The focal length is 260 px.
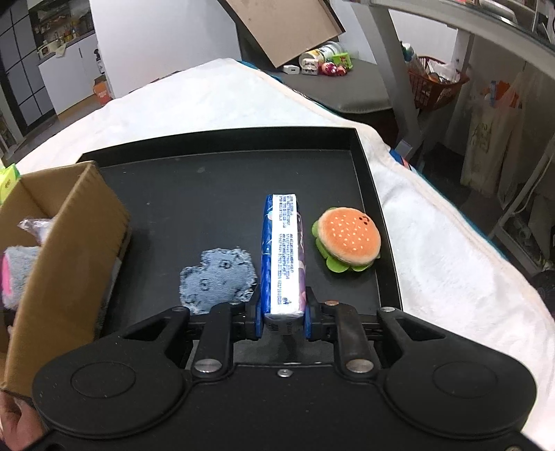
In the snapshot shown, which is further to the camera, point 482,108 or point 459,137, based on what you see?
point 459,137

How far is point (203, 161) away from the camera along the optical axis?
0.315 m

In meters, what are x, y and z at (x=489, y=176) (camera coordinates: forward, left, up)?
(0.437, -0.461, 0.116)

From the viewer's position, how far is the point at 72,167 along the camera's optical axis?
6.84 inches

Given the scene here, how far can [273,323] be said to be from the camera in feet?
0.343

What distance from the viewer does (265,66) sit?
61.7cm

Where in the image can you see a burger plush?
[347, 239]

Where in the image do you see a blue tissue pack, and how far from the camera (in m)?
(284, 253), 0.116 m

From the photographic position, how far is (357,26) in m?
0.690

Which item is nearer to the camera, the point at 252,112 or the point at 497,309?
the point at 497,309

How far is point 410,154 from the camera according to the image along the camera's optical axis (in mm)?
610

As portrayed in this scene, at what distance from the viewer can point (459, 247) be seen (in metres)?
0.221

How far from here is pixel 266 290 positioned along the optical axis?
107 mm

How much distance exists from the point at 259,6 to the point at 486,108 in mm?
660

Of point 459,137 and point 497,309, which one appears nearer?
point 497,309

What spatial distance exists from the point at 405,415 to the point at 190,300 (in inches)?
7.23

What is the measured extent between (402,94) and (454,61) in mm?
283

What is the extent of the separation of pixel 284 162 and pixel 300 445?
29.7cm

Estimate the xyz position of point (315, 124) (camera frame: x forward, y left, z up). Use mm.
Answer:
(361, -47, 154)
